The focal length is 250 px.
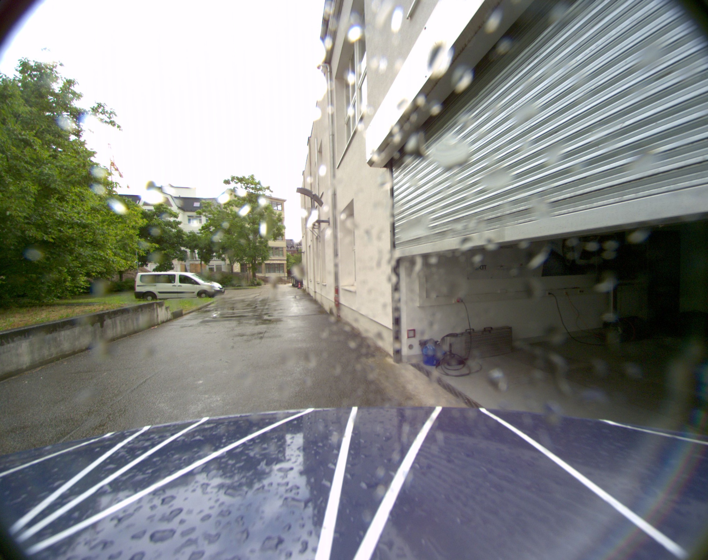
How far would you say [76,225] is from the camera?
667 cm

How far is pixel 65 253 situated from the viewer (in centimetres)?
730

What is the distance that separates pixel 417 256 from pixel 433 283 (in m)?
1.16

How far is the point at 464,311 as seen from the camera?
165 inches

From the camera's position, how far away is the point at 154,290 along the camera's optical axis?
1538cm

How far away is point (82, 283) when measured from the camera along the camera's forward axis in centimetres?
1023

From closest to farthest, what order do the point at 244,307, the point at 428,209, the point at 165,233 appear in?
the point at 428,209 < the point at 244,307 < the point at 165,233

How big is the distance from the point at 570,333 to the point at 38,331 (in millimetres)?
10096

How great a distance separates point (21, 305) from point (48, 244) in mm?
2485

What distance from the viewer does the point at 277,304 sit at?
527 inches

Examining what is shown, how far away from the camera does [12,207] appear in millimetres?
4982

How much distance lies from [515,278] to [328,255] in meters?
5.98

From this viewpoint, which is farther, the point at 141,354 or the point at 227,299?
the point at 227,299

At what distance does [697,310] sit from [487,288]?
640 cm

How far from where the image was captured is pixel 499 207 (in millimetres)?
1865

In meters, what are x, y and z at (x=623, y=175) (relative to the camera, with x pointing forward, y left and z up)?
(1.19, -1.28, 0.51)

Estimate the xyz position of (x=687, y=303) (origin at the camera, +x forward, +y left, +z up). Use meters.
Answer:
(6.27, -8.37, -0.51)

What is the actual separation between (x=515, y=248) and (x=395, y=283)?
2247 millimetres

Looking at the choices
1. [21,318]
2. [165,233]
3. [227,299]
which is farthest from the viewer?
[165,233]

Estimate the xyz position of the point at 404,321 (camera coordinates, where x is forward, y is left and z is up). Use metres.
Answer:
(3.96, -0.78, -0.61)

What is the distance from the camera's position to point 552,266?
1.51 meters

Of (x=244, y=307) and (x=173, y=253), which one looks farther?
(x=173, y=253)

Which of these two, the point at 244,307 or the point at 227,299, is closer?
the point at 244,307
